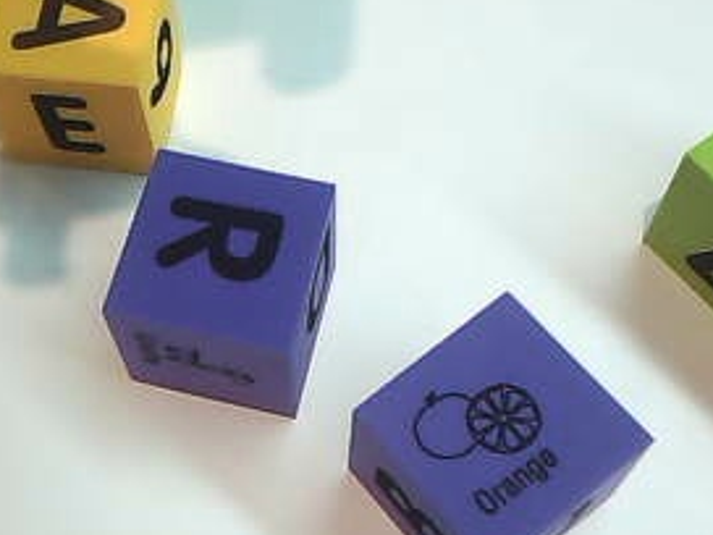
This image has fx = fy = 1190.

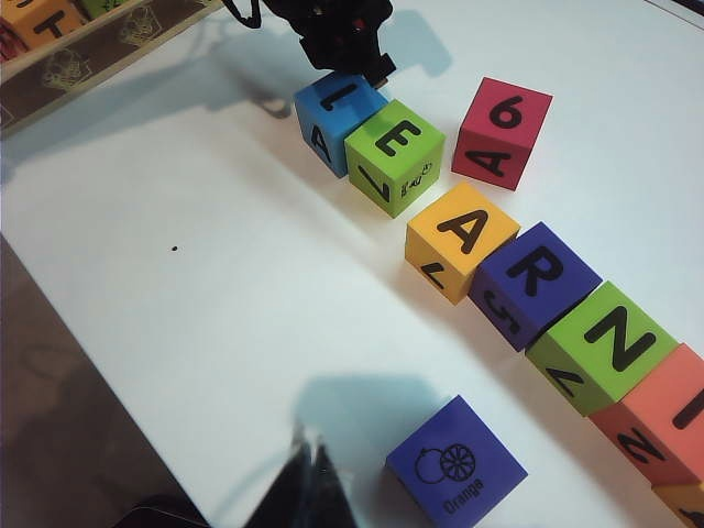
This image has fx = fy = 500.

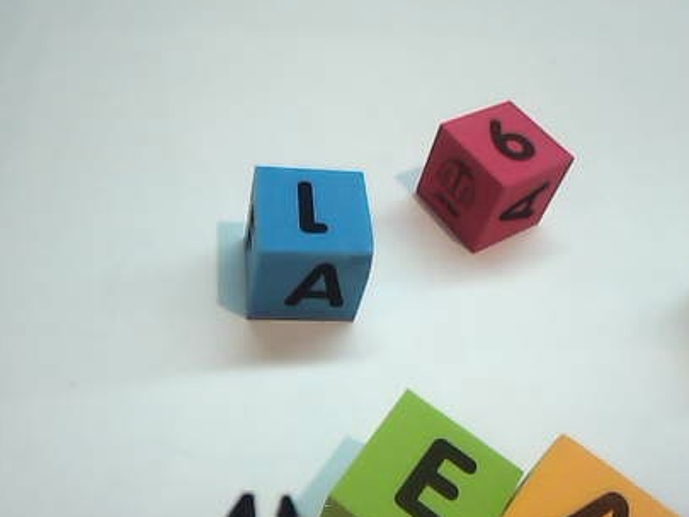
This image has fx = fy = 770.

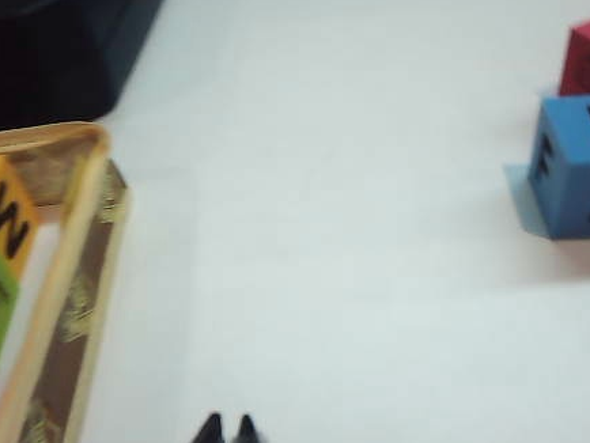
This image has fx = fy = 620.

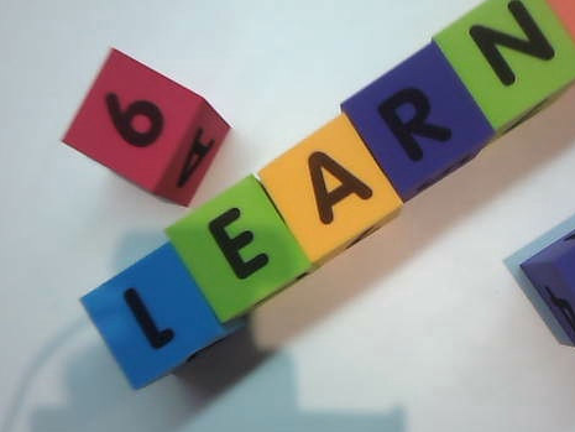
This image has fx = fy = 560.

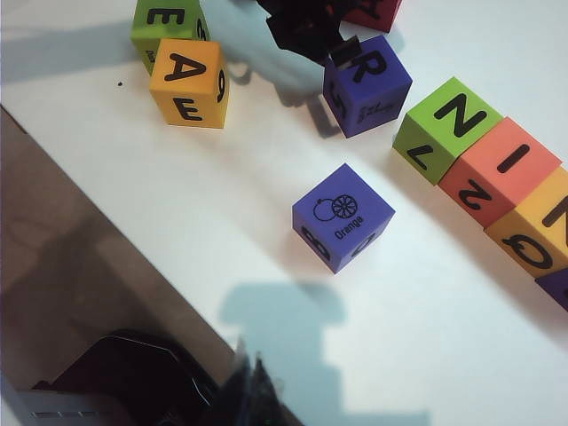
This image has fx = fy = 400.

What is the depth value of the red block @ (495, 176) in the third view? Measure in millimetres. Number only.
371
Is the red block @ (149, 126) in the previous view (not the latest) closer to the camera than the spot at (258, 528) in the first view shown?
Yes
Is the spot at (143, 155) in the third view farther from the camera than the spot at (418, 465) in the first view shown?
Yes
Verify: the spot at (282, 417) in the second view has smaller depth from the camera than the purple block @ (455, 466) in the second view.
No
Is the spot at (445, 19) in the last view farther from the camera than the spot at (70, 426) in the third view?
Yes
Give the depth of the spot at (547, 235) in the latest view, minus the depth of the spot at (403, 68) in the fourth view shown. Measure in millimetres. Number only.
-162
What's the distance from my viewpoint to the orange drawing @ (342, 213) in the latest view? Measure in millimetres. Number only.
281
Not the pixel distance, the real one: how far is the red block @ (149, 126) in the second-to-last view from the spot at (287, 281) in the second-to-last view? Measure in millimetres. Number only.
96
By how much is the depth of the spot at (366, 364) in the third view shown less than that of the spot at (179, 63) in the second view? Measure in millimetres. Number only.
108
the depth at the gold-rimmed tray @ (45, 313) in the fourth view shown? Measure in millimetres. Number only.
250
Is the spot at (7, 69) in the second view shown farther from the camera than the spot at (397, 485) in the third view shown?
Yes
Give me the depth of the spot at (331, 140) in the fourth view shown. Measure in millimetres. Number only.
385
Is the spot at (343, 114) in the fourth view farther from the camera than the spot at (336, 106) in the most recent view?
Yes
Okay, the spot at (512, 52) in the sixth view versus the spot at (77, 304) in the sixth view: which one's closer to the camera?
spot at (512, 52) in the sixth view
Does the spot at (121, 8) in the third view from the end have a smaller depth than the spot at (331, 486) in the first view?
No
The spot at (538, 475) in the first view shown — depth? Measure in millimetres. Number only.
288
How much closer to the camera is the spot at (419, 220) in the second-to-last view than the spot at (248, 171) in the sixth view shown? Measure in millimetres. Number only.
54
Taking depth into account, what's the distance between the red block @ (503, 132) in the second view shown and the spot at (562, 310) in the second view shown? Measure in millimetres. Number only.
130
